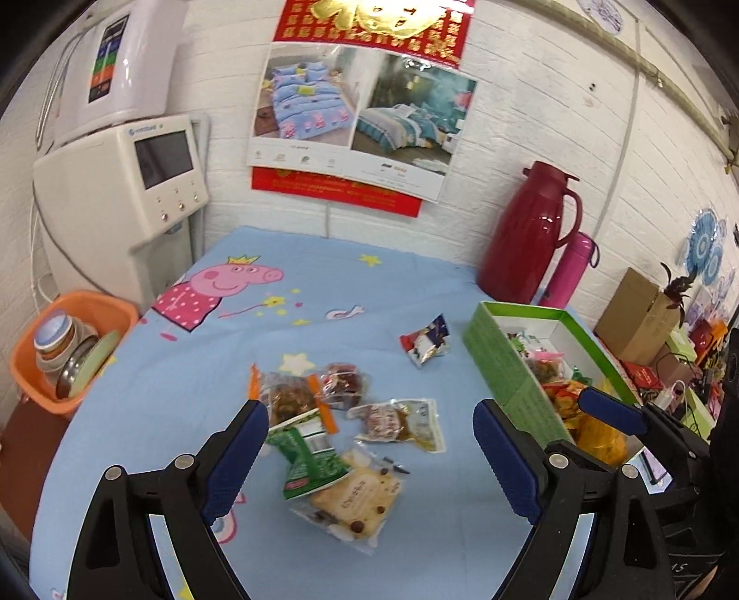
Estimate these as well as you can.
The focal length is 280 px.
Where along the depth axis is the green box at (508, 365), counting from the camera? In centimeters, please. Depth: 30.4 cm.
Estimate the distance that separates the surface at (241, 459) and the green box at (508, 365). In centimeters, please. About 30.3 cm apart.
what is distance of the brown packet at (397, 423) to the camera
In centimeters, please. Looks like 24.8 cm.
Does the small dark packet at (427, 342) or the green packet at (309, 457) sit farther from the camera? My answer is the small dark packet.
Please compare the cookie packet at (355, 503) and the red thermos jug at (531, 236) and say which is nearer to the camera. Looks like the cookie packet.
